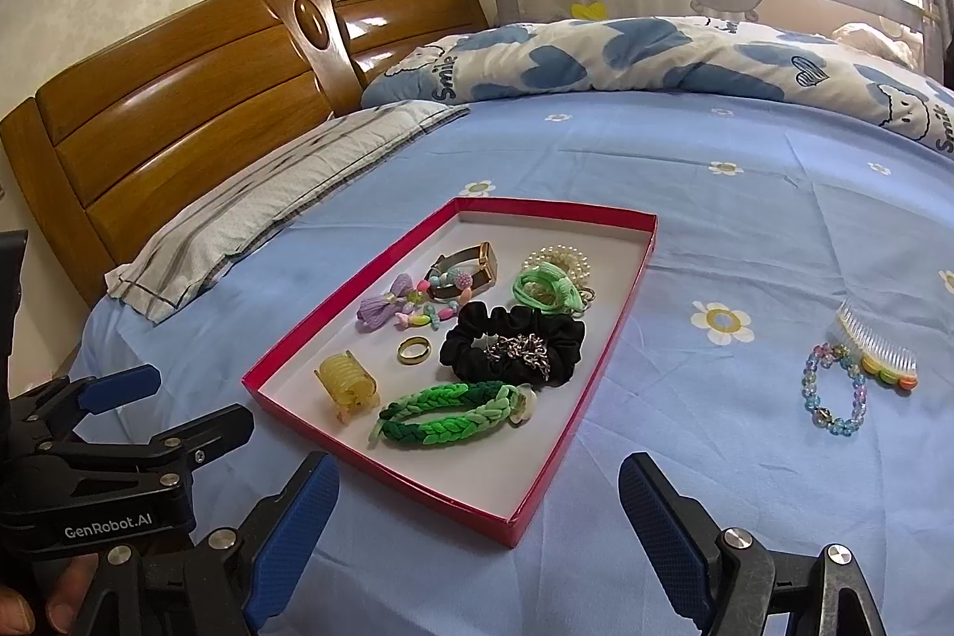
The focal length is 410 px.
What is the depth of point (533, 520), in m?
0.173
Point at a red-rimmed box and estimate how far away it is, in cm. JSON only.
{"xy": [490, 483], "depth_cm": 19.4}
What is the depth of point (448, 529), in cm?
17.7
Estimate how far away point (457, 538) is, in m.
0.172
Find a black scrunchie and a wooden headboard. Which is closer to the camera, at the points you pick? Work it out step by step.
Black scrunchie: pixel (563, 334), depth ~ 23.8 cm
Wooden headboard: pixel (296, 67), depth ~ 83.0 cm
Comparison: 23.8 < 83.0
Closer to the camera: black scrunchie
